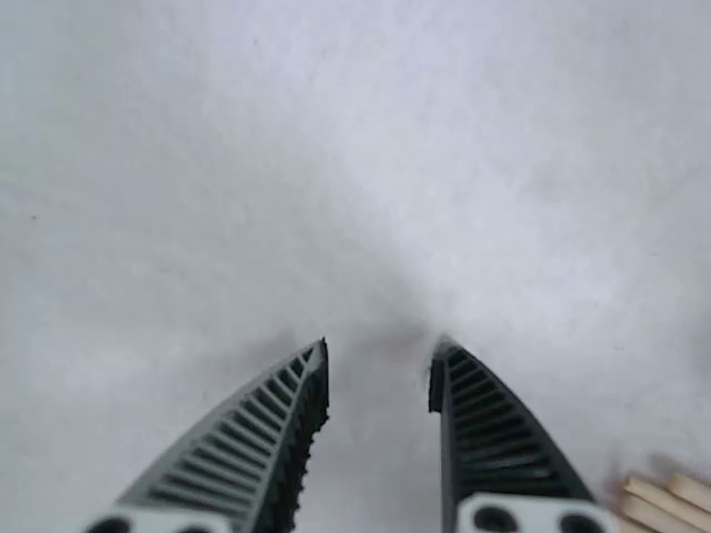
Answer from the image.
[INFO] estimated depth of point <240, 116>: 10.2 cm
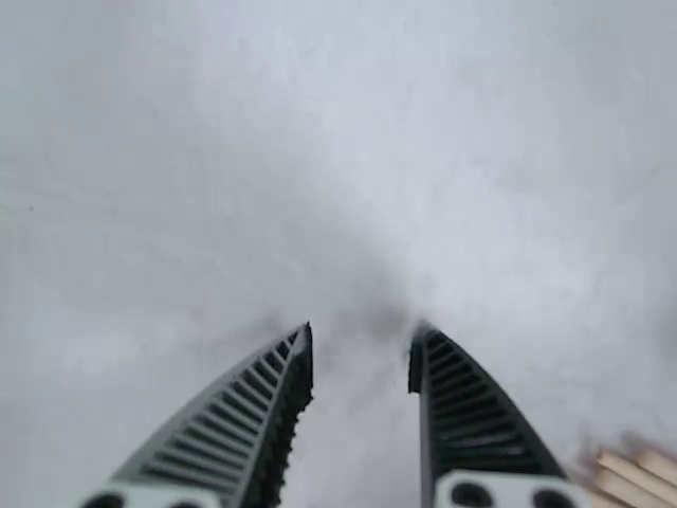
[INFO] estimated depth of point <463, 46>: 9.9 cm
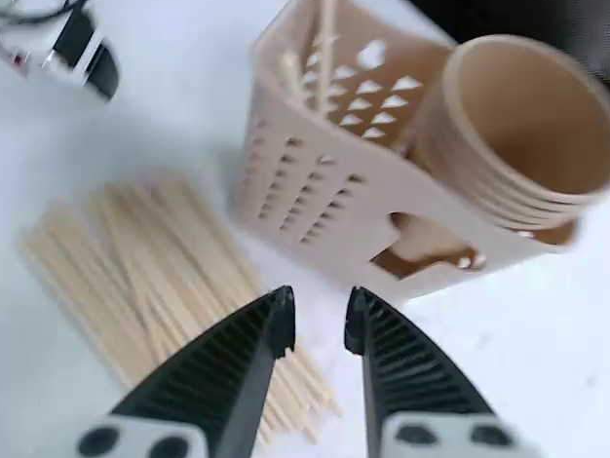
[INFO] estimated depth of point <51, 82>: 32.7 cm
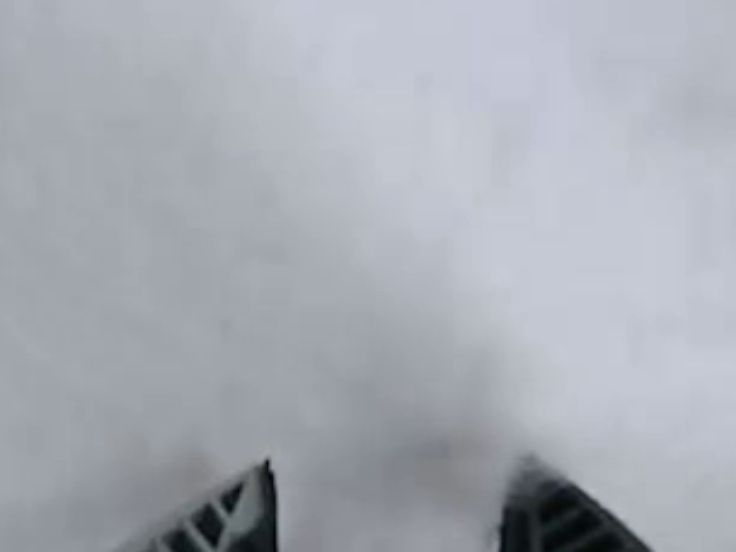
[INFO] estimated depth of point <148, 441>: 10.9 cm
